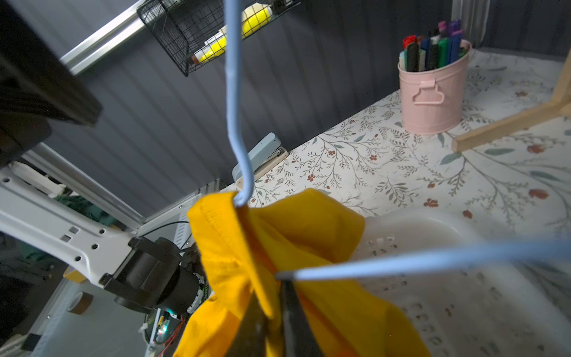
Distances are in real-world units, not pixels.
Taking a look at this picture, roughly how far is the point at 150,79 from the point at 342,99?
0.457 metres

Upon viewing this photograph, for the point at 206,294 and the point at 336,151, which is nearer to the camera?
the point at 206,294

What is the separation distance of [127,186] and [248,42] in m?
0.480

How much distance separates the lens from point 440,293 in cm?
19.8

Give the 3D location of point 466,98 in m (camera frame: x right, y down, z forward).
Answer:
(0.357, -0.133, 0.374)

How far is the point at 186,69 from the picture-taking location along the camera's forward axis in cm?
30.4

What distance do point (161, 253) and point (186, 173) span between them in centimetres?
32.1

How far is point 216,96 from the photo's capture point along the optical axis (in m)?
0.475

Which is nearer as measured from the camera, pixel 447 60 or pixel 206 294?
pixel 447 60

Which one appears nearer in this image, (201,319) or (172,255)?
(201,319)

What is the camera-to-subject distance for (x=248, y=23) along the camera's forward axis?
28.0 cm

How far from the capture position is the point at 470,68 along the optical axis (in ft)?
1.388

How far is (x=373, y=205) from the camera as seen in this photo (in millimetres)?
320

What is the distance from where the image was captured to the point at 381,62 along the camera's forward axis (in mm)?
494

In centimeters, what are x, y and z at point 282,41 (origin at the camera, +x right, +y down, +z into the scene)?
(1.3, -27.2, 43.4)

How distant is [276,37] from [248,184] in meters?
0.456

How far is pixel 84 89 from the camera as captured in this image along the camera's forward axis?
7.1 cm

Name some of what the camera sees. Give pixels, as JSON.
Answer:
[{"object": "loose hanger", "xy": [232, 92]}]
